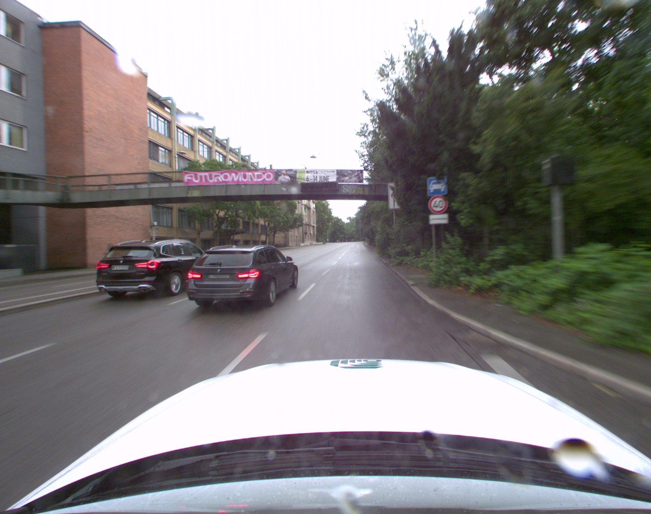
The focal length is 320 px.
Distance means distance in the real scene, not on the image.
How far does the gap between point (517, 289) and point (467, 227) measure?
4300mm

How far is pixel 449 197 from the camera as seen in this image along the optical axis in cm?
1010

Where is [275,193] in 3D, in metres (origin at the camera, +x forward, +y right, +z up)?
(21.57, -3.25, 4.26)

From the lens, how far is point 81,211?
26322 millimetres

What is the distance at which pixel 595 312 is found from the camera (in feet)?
14.8

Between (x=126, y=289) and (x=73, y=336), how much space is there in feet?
8.50

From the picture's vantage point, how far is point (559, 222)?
768 centimetres

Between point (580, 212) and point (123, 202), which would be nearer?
point (580, 212)

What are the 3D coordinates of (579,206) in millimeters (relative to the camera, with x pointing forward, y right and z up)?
(7138, 6241, 1208)

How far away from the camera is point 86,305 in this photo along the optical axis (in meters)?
8.66

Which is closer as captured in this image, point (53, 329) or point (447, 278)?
point (53, 329)

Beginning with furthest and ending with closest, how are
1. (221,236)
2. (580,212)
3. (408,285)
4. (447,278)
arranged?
1. (221,236)
2. (408,285)
3. (447,278)
4. (580,212)

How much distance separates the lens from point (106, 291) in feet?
26.8

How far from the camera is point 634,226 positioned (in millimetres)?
6644

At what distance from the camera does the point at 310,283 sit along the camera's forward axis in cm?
1172

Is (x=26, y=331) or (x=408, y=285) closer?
(x=26, y=331)

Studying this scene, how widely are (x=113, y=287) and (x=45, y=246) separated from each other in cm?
2508

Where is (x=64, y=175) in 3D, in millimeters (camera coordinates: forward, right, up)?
(26430, -20378, 6374)

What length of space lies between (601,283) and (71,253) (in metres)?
32.6

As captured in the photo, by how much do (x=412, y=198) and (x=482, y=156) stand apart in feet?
13.7

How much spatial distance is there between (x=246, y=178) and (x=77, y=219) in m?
15.0

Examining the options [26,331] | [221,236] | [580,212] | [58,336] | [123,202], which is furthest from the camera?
[221,236]

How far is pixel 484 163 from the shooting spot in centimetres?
769
